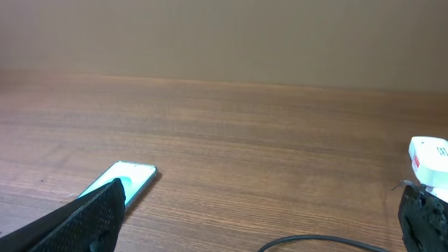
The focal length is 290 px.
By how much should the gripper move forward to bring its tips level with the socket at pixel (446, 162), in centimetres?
18.2 cm
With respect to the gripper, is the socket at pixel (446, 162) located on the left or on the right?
right
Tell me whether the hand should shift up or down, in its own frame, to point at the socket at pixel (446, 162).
down
